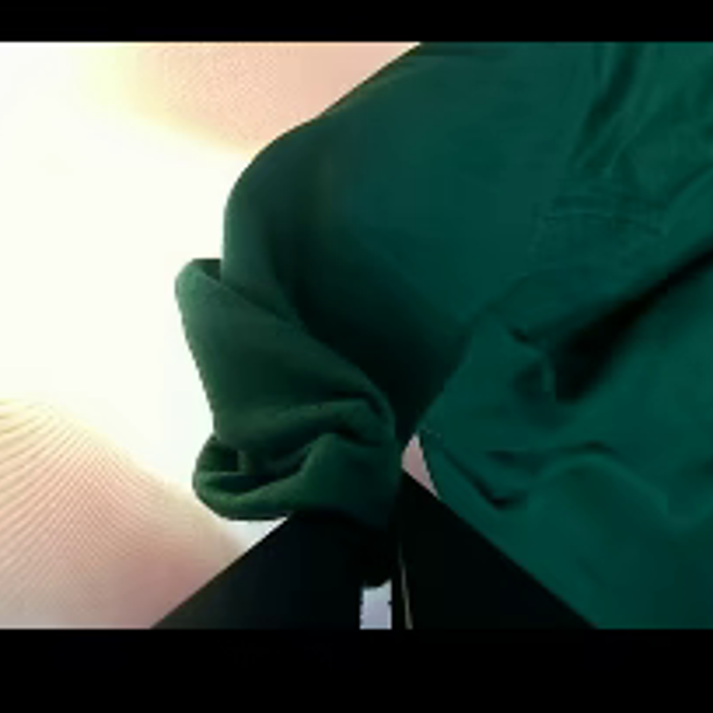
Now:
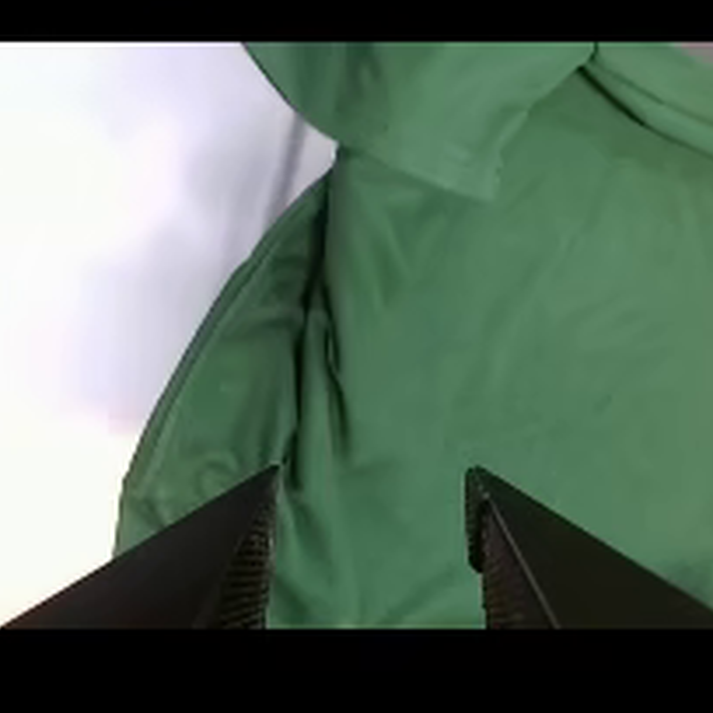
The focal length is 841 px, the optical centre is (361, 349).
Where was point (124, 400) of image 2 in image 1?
out of view
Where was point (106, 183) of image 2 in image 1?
out of view
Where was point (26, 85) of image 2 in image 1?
out of view
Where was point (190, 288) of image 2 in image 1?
out of view
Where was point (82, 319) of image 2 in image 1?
out of view
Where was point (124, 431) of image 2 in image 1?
out of view
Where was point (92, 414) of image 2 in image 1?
out of view
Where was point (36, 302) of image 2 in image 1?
out of view
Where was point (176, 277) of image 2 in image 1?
out of view
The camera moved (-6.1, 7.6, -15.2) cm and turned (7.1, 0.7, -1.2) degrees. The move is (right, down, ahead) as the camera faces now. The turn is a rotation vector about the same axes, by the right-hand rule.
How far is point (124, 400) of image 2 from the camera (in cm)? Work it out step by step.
In image 1: out of view, so can't triangulate
Depth by eye ≈ 33.4 cm
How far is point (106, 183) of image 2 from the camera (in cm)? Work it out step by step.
In image 1: out of view, so can't triangulate
Depth by eye ≈ 31.0 cm
